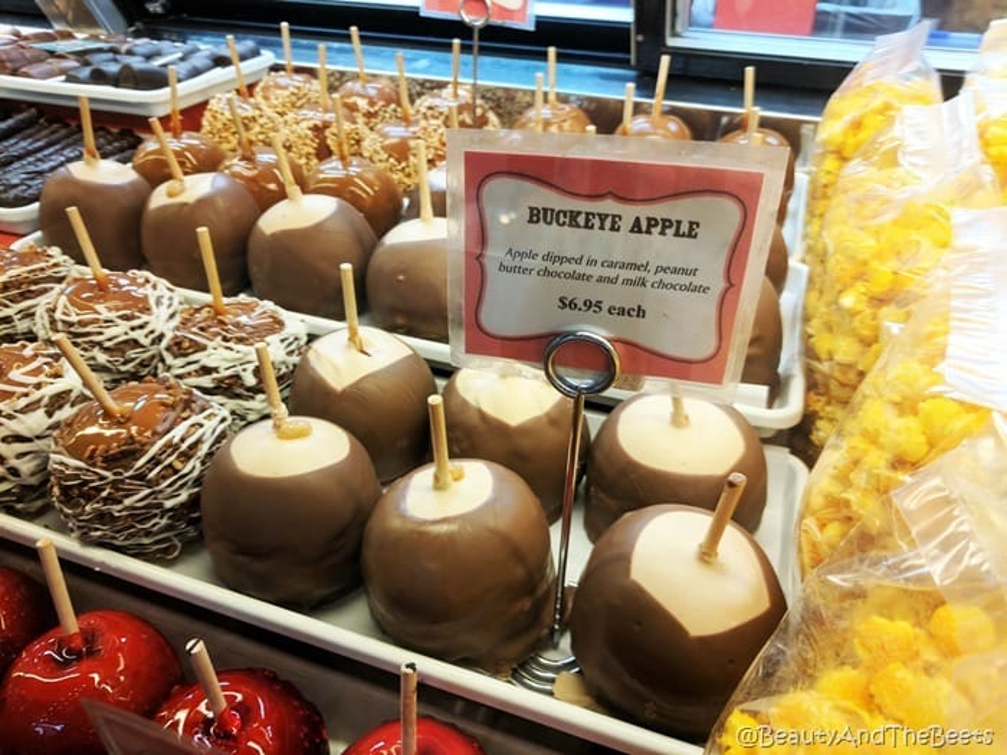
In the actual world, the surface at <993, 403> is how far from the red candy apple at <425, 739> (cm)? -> Best guess: 25.9 centimeters.
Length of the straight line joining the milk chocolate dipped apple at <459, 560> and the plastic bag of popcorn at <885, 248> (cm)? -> That's roughly 26.5 centimeters.
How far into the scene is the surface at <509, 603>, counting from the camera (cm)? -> It's roughly 55.1 centimeters from the lens.
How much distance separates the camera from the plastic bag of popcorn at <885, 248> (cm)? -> About 61.9 centimeters from the camera.
